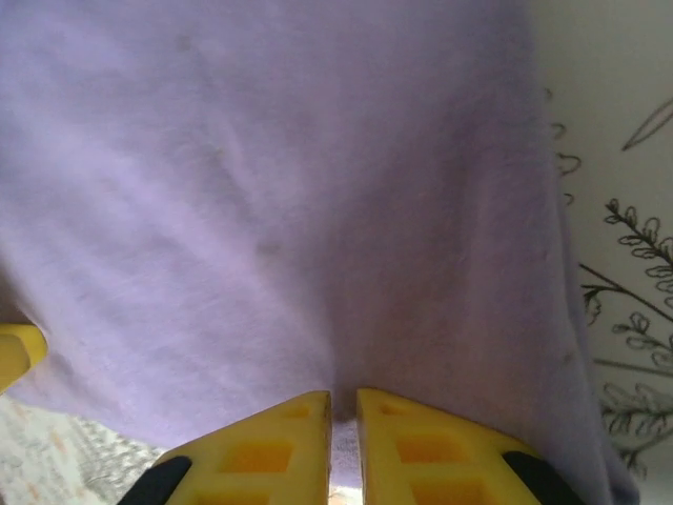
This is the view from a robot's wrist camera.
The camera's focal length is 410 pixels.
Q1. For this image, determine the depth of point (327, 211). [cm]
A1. 8.4 centimeters

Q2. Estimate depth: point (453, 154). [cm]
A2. 6.9 centimeters

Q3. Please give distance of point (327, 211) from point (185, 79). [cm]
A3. 4.5 centimeters

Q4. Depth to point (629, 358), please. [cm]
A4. 6.5 centimeters

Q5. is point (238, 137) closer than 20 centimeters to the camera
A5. yes

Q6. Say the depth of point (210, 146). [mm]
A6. 95 millimeters

